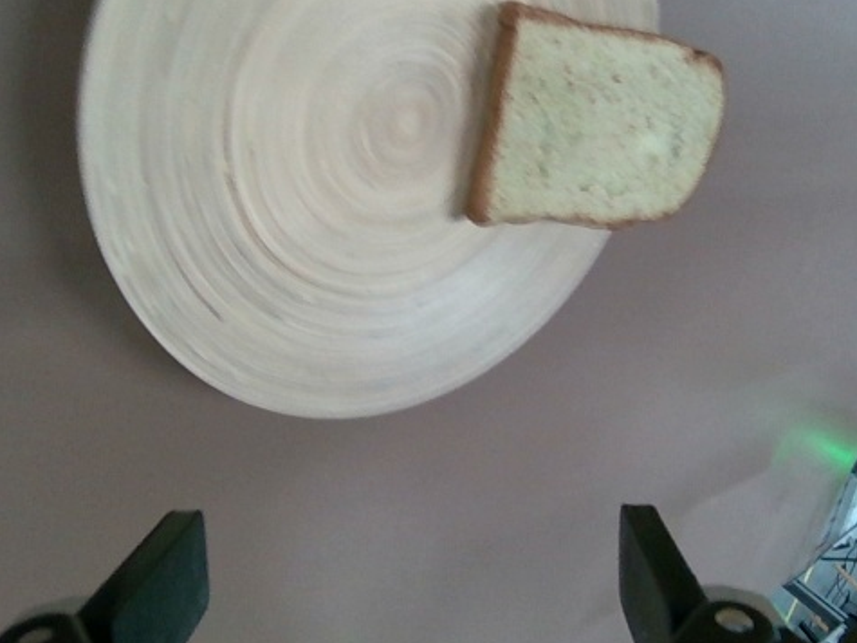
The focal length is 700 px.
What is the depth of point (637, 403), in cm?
61.3
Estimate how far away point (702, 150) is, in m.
0.41
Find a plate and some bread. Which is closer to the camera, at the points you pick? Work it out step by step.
Plate: at (293, 31), depth ~ 29.6 cm
Bread: at (605, 114), depth ~ 37.8 cm
Comparison: 29.6 < 37.8
Closer: plate
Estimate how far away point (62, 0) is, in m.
0.26
